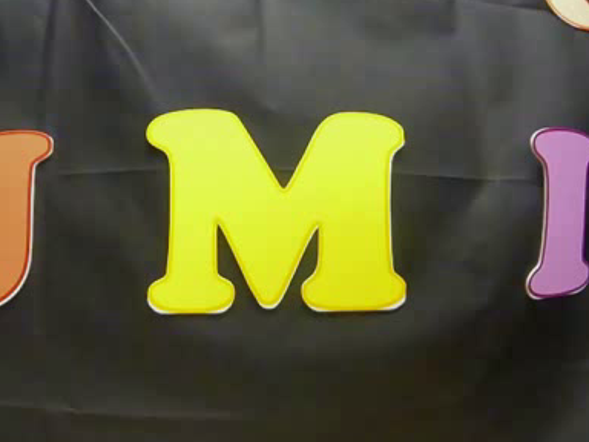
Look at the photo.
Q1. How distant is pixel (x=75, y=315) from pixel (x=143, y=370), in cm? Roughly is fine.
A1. 12

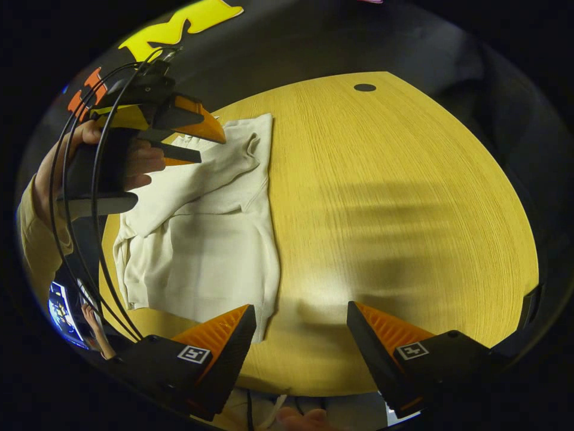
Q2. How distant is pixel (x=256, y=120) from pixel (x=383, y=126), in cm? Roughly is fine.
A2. 26

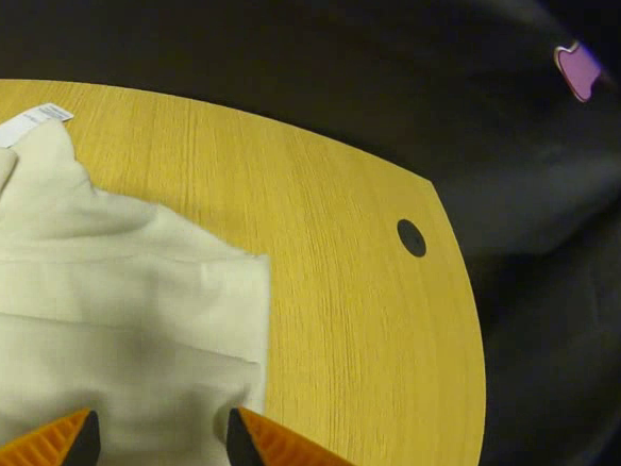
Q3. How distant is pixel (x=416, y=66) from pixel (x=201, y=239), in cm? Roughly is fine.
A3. 29

